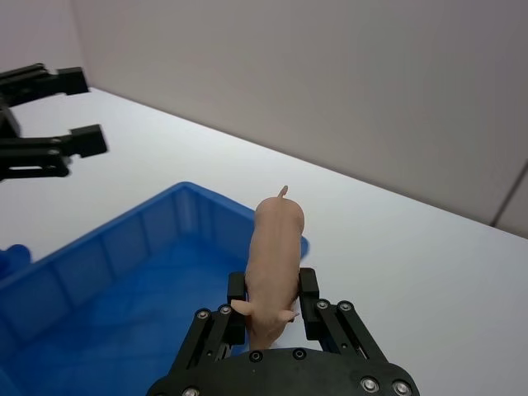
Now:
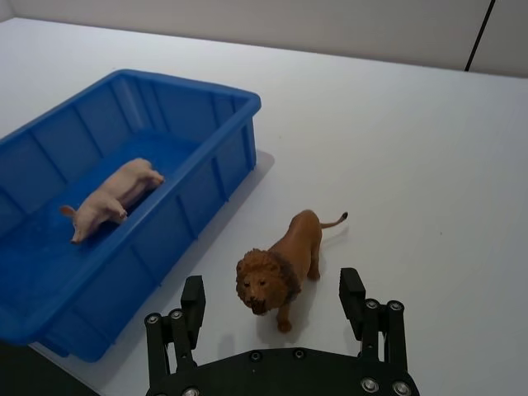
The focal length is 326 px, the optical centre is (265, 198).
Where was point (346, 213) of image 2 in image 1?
hidden
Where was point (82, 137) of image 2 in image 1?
[138, 239]
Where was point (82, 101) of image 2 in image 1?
[147, 209]
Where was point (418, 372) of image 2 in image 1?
out of view
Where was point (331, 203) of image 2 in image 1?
hidden
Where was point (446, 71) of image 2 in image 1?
[474, 224]
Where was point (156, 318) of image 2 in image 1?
on the gripper
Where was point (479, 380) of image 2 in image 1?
out of view
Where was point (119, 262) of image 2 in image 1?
out of view
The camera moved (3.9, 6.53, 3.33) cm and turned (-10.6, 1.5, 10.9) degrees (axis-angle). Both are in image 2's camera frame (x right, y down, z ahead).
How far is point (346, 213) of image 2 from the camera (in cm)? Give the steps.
In image 1: hidden, so can't triangulate
Depth ≈ 27.2 cm
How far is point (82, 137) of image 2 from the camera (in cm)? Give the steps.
In image 1: (138, 239)
Lens distortion: small
Without the rotation = (138, 239) rotated by (10.6, -1.5, -10.9) degrees = (134, 203)
Shift in y = 203 - 137 = 66 px
Pixels from centre = 203 - 198 = 5 px
Depth = (focal length · move down - pixels from centre · move ahead) / shift = (326 · 6.53 - 5 · 3.33) / 66 = (2128.78 - 16.65) / 66 = 2112.13 / 66 = 32.0 cm
